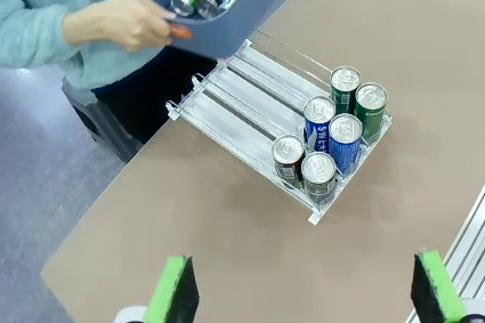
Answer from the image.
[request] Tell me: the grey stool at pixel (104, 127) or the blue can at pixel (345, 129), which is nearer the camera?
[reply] the blue can
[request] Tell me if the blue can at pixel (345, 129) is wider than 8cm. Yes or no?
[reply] no
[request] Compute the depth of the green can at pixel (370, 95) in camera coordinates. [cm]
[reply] 65.4cm
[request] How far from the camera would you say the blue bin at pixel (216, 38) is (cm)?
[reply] 62.0cm
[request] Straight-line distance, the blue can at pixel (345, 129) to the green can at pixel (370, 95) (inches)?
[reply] 3.0in
